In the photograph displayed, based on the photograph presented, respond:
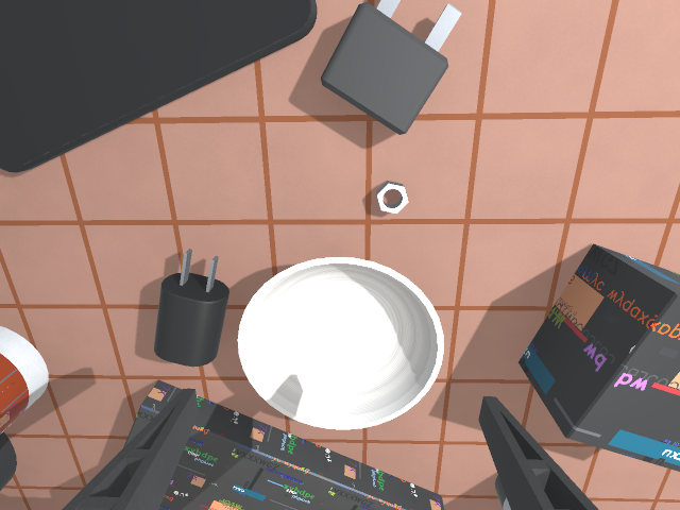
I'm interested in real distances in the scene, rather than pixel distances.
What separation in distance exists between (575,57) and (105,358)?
27.8 centimetres

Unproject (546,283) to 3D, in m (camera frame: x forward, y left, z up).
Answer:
(0.195, -0.105, -0.014)

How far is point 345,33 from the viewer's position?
0.143 meters

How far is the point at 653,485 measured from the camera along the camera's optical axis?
0.245 meters

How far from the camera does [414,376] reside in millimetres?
200

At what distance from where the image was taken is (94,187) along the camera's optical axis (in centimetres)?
18.4

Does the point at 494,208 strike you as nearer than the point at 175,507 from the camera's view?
Yes

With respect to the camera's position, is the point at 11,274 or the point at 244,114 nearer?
the point at 244,114

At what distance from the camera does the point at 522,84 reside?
162mm

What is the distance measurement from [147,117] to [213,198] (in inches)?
1.74

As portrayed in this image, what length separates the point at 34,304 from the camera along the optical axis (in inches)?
8.26

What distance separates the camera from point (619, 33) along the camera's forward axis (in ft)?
0.505

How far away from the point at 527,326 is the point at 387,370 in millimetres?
78

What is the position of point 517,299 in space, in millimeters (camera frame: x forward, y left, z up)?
(199, -92, -23)

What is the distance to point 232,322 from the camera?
0.210 metres

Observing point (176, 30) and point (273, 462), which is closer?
point (176, 30)

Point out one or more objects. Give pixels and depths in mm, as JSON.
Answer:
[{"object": "charger", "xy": [190, 316], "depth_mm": 181}, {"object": "nut", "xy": [395, 206], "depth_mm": 178}, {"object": "phone", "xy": [121, 62], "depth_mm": 156}, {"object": "bowl", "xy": [340, 343], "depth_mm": 208}, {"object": "box", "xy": [613, 358], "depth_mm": 155}, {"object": "plug", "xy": [388, 64], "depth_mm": 146}]

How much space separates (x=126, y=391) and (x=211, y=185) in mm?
141
